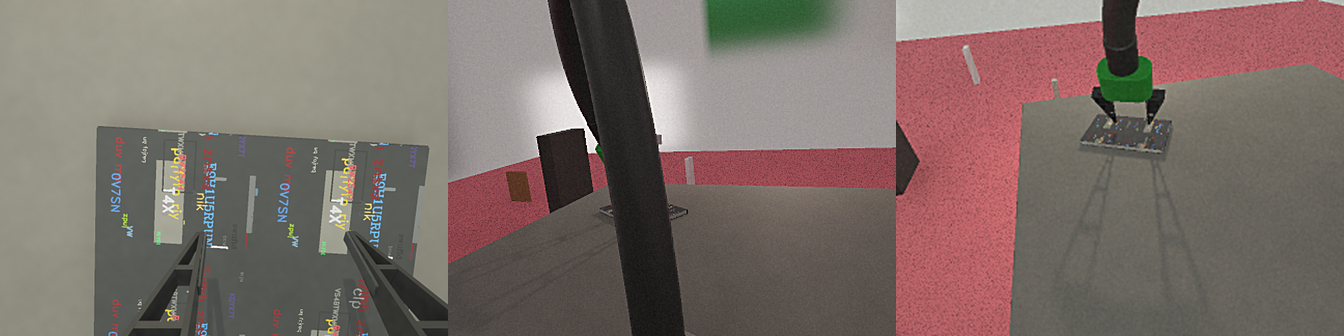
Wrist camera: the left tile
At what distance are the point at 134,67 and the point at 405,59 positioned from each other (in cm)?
14.9

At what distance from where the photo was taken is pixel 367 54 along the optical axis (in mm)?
134

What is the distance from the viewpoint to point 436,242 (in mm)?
141

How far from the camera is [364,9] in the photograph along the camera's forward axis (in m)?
0.13

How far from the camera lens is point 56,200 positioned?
5.77 inches

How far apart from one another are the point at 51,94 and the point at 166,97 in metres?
0.06

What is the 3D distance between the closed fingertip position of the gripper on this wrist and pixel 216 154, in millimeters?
51

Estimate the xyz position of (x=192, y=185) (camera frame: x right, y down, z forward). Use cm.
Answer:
(-1.7, 0.9, 13.3)

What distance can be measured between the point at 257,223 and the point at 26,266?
0.14 meters

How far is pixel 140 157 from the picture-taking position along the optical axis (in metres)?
0.13

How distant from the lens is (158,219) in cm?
13.5

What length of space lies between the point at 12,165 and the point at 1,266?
0.06 meters

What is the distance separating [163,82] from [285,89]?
0.07 m

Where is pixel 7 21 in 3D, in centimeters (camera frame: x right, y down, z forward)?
(-11.8, -8.1, 13.9)

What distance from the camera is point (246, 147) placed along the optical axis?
130 millimetres

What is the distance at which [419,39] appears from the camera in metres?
0.13

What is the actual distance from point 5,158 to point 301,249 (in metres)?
0.17

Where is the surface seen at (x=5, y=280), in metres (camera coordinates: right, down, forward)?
(-0.131, 0.068, 0.152)

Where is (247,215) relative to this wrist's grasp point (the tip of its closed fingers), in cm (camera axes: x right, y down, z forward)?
(-1.3, -0.8, 1.2)

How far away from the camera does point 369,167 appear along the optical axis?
0.424ft
